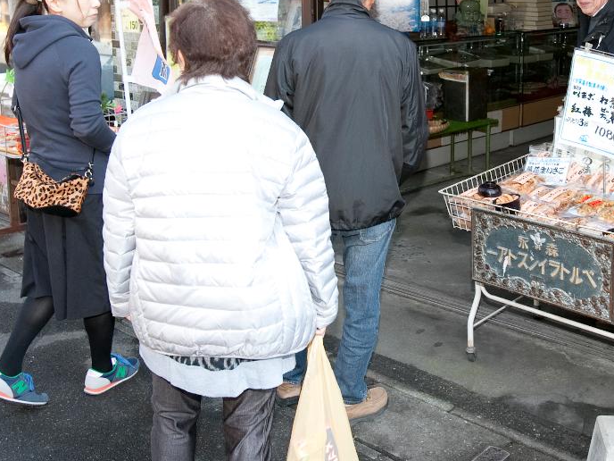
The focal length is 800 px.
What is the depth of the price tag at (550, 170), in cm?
462.9
